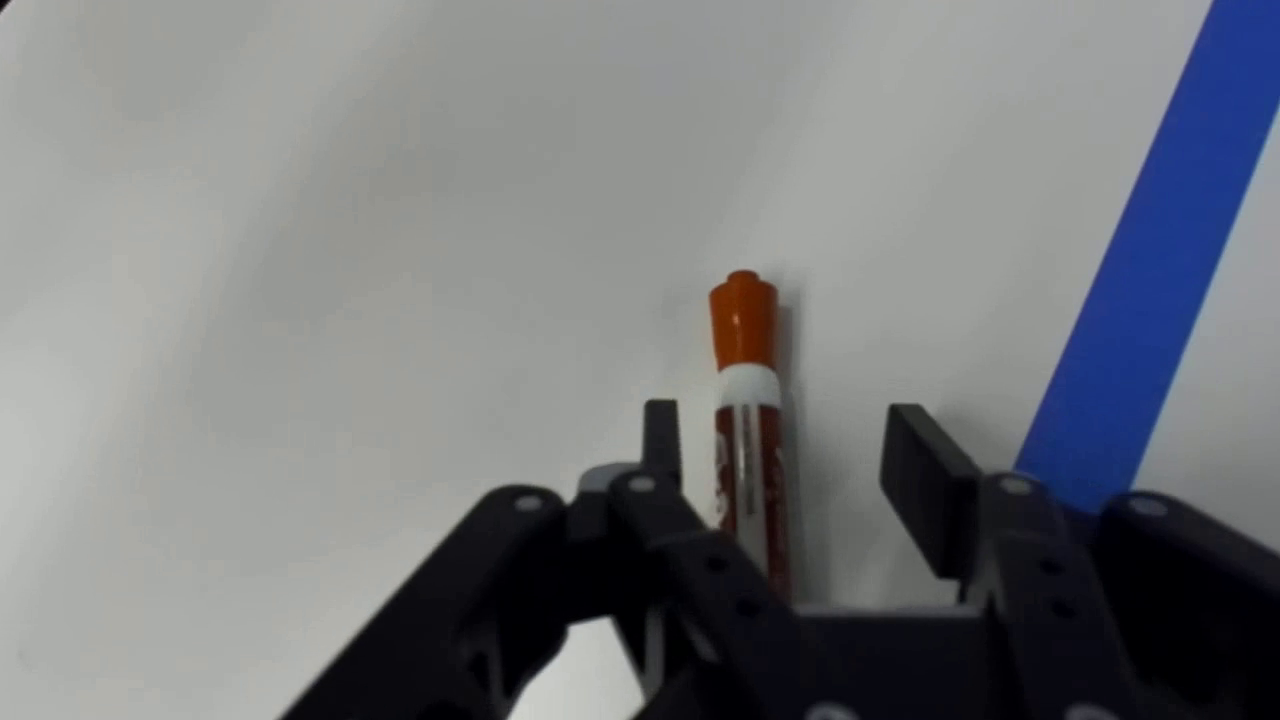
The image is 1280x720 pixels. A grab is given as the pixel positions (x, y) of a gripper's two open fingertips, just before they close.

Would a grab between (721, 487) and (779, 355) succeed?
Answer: No

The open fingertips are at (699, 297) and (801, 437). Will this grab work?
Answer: No

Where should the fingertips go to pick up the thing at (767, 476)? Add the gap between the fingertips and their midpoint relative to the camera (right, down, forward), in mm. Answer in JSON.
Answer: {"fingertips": [[678, 423], [826, 416]], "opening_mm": 38, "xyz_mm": [28, 15, 192]}

